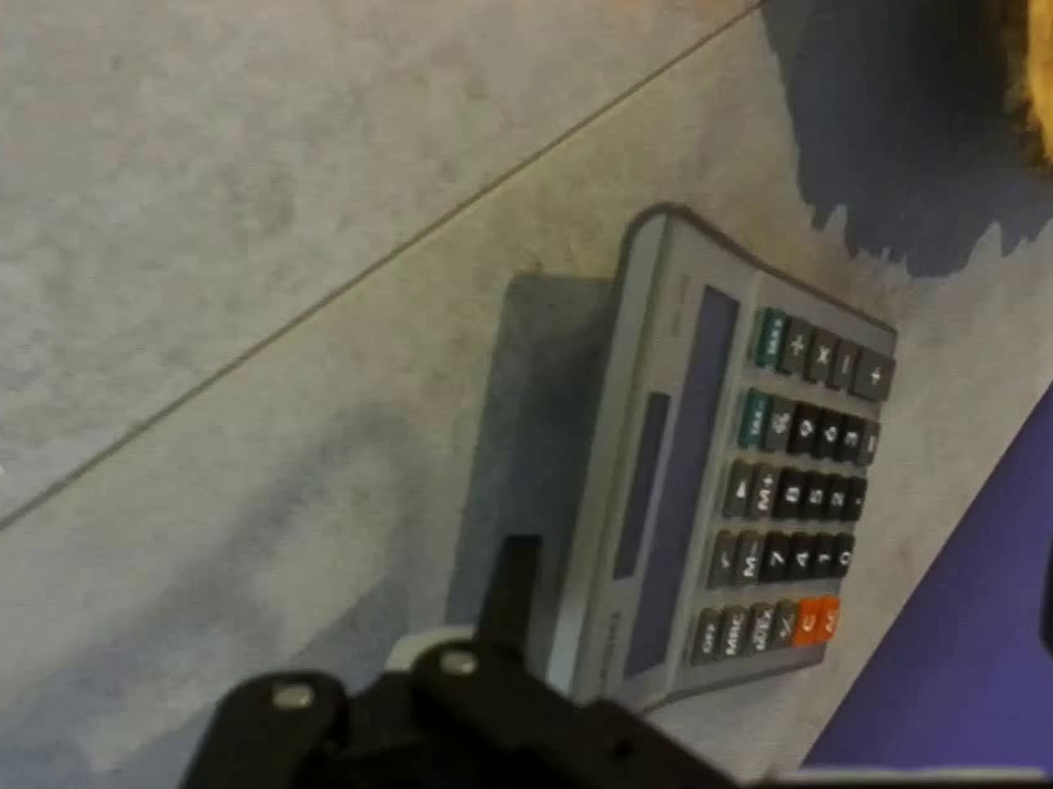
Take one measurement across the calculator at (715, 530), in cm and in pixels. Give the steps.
True span ≈ 10.3 cm
Edges: (684, 694), (767, 267)
Apparent span = √((767 − 684)² + (694 − 267)²) = 435 px
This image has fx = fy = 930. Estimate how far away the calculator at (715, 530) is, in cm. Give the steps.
Distance from the camera = focal length × true span ÷ apparent span = 930 × 10.3 ÷ 435 = 22.0 cm
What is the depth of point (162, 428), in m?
0.133
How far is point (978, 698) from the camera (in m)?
0.333
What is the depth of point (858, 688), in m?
0.347
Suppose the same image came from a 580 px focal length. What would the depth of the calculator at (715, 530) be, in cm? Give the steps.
Distance from the camera = focal length × true span ÷ apparent span = 580 × 10.3 ÷ 435 = 13.7 cm
